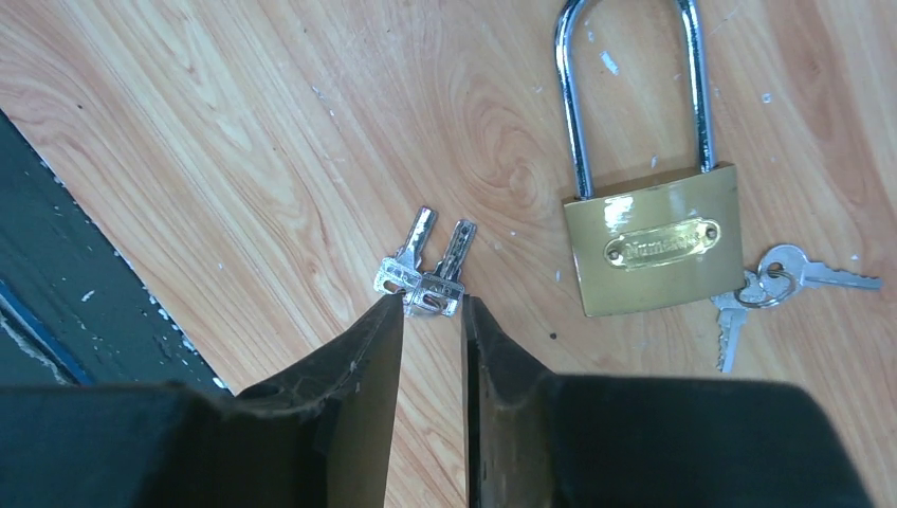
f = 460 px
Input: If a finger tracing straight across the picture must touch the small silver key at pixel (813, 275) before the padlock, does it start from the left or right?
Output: right
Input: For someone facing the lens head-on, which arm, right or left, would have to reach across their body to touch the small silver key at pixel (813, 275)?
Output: right
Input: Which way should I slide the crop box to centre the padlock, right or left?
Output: right
